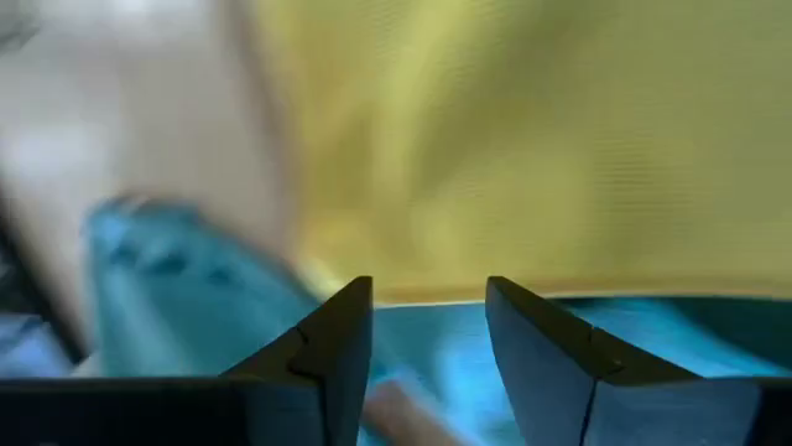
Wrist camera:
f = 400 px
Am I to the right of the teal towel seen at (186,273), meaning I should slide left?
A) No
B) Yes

B)

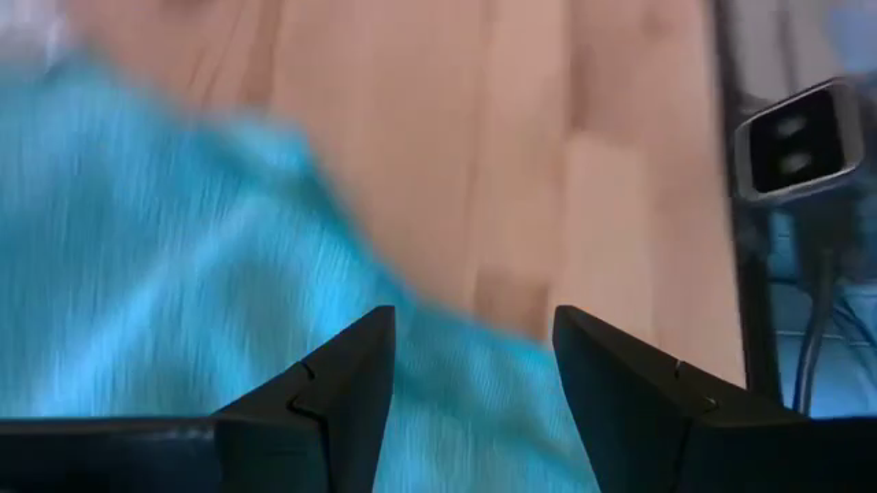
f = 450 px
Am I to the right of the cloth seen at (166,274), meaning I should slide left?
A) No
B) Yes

B)

